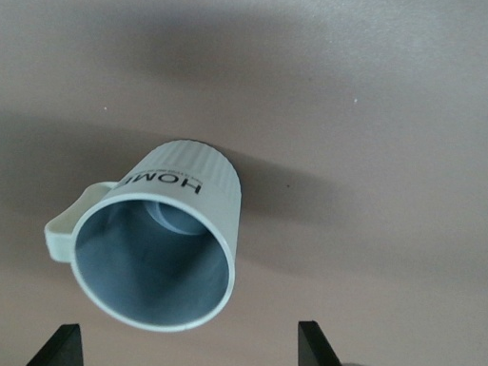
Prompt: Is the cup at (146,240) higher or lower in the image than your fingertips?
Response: Higher.

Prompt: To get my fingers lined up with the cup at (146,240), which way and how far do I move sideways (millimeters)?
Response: 37 left

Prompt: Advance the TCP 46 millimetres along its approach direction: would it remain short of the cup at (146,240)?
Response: Yes.

